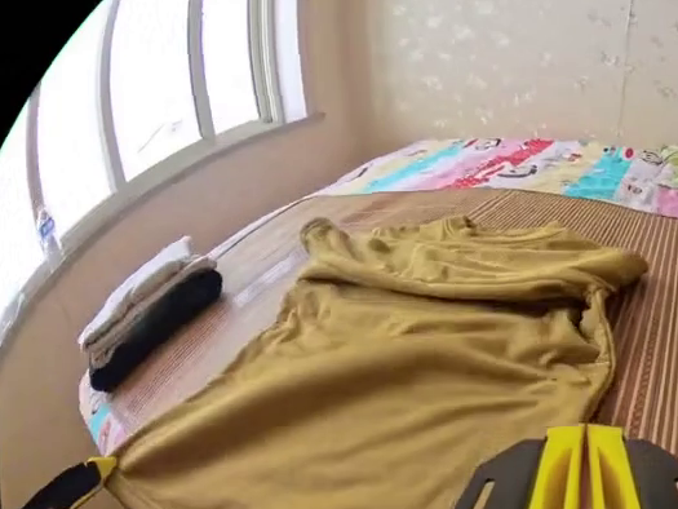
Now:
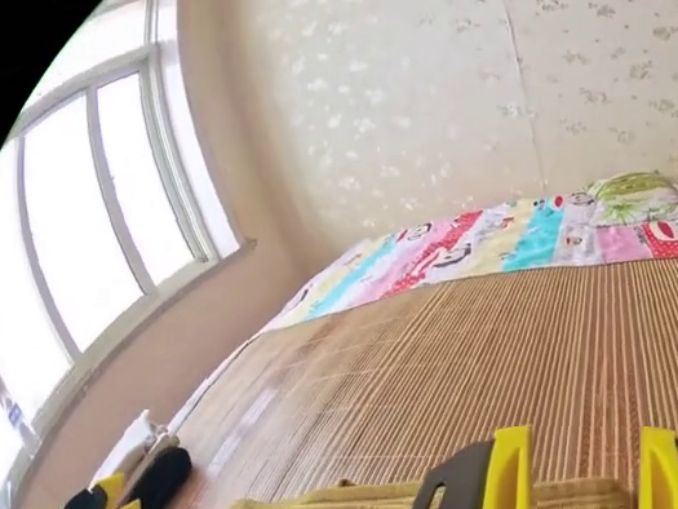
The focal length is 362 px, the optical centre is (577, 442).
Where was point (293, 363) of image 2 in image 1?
[339, 228]
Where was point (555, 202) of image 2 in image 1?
[626, 153]
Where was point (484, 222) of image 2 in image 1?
[553, 152]
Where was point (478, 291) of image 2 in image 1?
[535, 205]
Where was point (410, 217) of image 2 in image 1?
[481, 129]
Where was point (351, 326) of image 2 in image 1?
[406, 206]
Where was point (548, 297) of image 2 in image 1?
[599, 229]
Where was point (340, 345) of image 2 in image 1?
[393, 218]
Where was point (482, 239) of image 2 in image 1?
[548, 165]
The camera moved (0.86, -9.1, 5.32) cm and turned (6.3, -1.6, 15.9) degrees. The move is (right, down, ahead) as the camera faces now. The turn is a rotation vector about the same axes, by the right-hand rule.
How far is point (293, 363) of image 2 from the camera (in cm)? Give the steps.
In image 1: (339, 228)
Lens distortion: too large to triangulate
Depth ~ 70.7 cm
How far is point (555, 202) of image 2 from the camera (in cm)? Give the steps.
In image 1: (626, 153)
Lens distortion: too large to triangulate
Depth ~ 128.1 cm
